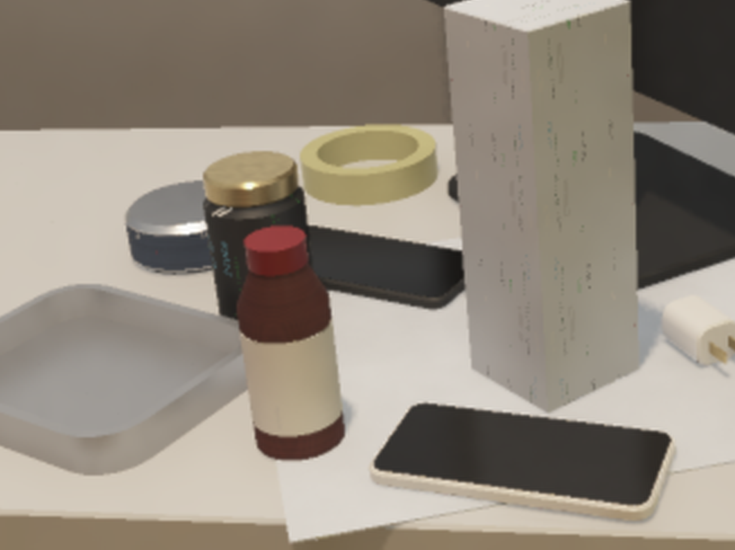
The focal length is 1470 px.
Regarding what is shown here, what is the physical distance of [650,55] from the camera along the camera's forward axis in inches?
35.64

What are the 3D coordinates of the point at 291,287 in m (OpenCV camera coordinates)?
(-0.037, 0.006, 0.723)

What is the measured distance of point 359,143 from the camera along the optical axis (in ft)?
3.682

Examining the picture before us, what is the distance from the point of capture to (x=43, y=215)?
3.577 feet

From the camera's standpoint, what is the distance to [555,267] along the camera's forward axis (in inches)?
29.14

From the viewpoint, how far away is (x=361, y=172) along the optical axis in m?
1.043

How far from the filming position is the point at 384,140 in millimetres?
1120

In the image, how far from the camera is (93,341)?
89.4 centimetres

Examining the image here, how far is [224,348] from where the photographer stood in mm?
864

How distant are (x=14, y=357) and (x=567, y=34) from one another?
395 mm

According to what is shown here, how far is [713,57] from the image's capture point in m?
0.846

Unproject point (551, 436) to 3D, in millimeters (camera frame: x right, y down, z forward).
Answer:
(92, 81, 738)

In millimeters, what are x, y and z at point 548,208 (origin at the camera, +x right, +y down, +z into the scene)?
(90, -33, 725)
